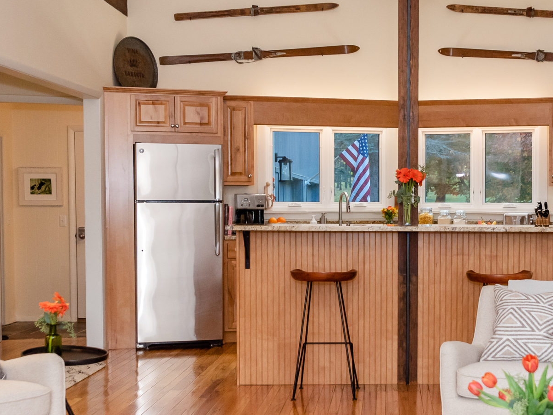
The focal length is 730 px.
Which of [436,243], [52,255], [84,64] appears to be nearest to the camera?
[436,243]

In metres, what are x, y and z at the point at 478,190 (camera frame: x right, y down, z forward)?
(1.90, -0.16, 6.68)

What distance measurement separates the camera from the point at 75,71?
18.8 ft

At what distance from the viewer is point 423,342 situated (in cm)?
476

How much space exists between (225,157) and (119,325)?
1672mm

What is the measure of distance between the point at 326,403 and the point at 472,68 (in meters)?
3.70

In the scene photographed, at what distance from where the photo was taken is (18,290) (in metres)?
7.54

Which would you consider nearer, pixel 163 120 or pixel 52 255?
pixel 163 120

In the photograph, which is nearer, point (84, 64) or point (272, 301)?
point (272, 301)

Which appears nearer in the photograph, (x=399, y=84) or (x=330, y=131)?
(x=399, y=84)

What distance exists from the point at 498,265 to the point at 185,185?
2.70 m

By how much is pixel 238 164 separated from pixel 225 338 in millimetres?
1515

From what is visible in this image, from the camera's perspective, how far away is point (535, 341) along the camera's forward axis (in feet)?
10.9

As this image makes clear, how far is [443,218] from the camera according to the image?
6.54m

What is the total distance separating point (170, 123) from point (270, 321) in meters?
2.18

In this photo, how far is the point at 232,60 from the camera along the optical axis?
682 cm

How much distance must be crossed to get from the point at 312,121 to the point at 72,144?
2.45 metres

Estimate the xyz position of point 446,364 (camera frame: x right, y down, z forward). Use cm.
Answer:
(78, 72, 325)

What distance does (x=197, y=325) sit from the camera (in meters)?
6.14

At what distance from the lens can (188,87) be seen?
22.5 feet

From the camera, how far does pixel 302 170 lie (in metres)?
6.88

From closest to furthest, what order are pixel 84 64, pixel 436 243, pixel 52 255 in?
1. pixel 436 243
2. pixel 84 64
3. pixel 52 255

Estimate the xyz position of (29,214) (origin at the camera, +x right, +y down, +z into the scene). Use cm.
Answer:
(-240, 8, 749)
